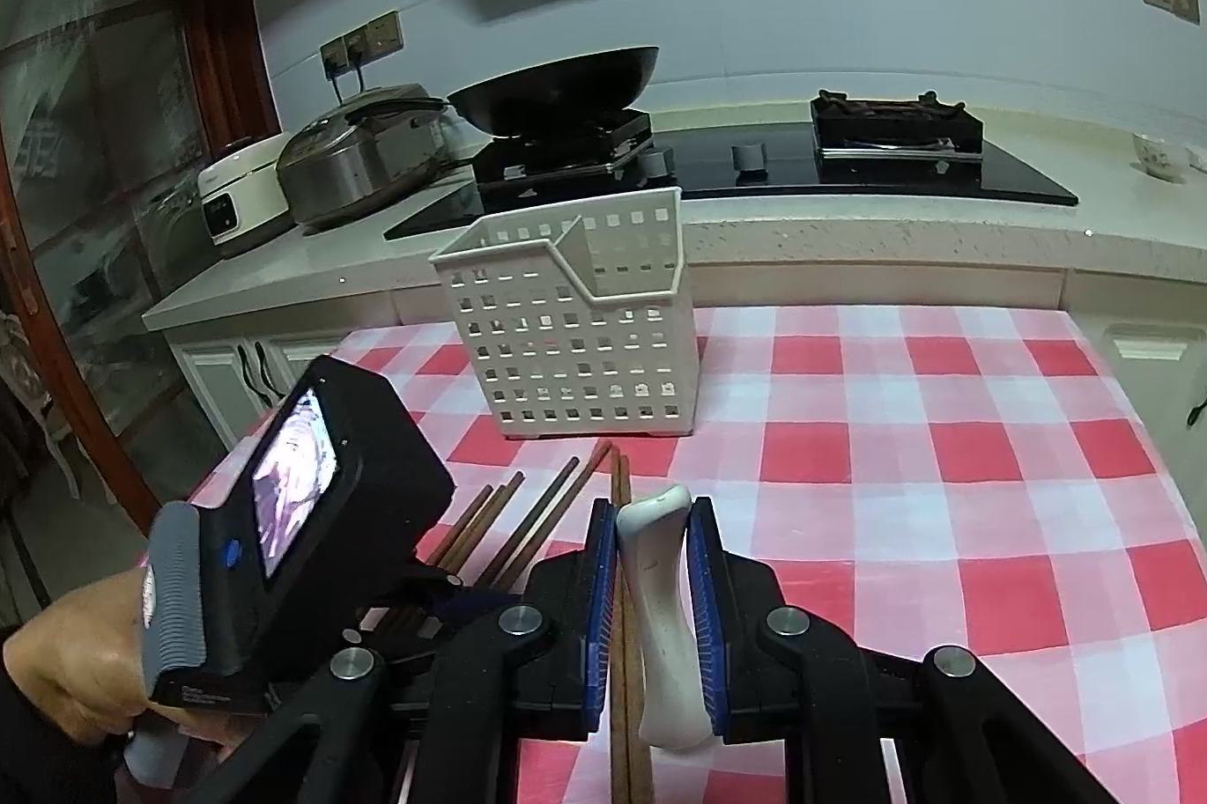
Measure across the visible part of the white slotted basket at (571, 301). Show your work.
True size: about 16.2 cm
Opposite edges: (553, 204), (579, 433)
Size in the image = sqrt((579 - 553)^2 + (433 - 204)^2) = 230 px
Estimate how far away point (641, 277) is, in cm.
38.1
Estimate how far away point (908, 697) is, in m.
0.065
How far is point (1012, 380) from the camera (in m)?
0.347
